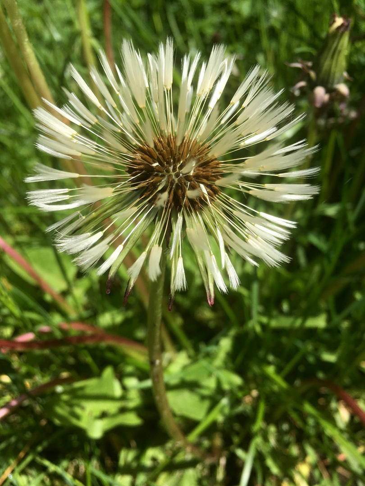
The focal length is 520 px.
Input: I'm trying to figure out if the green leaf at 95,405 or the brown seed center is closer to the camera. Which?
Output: the brown seed center
